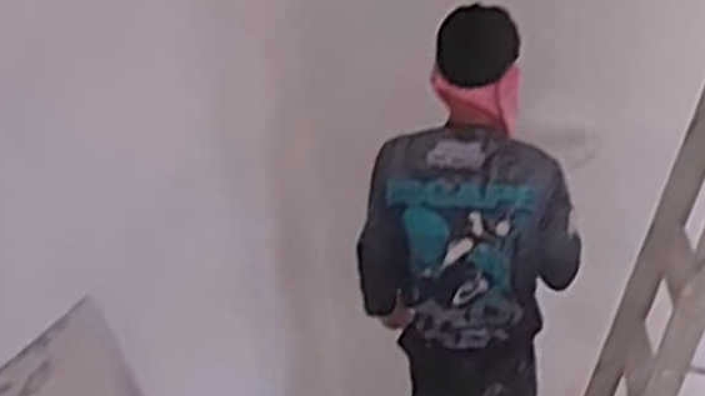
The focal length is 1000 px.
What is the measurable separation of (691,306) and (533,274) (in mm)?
410

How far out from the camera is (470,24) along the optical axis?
7.919 feet

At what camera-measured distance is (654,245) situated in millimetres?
2651

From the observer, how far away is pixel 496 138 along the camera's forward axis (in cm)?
239.5

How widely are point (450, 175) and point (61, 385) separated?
1880 millimetres

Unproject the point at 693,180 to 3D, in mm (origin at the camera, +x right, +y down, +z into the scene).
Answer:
(862, -47, 2481)

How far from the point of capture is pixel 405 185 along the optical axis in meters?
2.44

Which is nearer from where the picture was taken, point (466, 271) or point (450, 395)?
point (466, 271)

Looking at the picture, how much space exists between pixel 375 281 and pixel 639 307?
0.76 metres

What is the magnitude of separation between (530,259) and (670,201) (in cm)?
41.3

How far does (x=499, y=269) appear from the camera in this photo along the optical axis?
245.0cm

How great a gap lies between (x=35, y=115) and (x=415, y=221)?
110.8cm

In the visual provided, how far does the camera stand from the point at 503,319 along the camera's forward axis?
2.51m

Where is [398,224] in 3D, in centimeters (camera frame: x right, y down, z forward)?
(11.7, 6.6, 252.1)

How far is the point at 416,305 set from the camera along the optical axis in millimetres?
2511

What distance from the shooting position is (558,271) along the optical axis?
8.501 ft

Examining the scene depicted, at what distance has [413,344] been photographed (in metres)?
2.67

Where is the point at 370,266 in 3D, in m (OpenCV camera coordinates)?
(0.048, 0.178, 2.591)

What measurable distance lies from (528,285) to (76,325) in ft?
6.63
